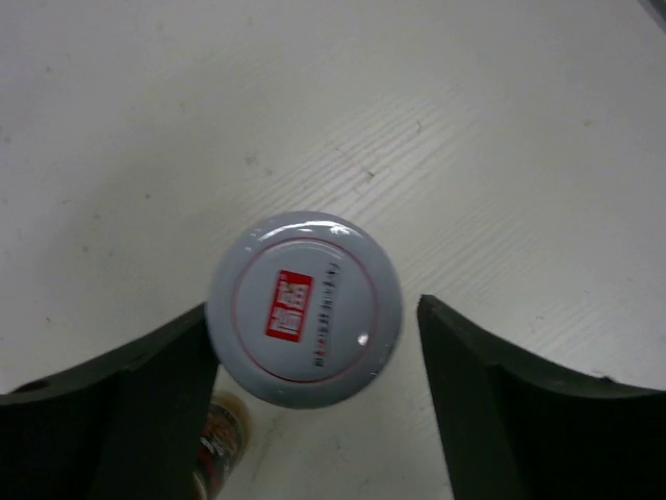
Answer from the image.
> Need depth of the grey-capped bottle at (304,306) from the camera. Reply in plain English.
Somewhere near 12.9 cm.
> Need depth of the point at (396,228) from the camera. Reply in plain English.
Somewhere near 22.4 cm.
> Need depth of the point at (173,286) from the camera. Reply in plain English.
Somewhere near 22.4 cm.
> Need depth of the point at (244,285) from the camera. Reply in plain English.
Somewhere near 13.0 cm.
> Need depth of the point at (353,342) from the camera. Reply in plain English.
Somewhere near 12.8 cm.
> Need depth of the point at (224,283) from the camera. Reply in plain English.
Somewhere near 13.1 cm.
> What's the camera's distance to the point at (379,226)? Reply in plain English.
Approximately 22.4 cm.
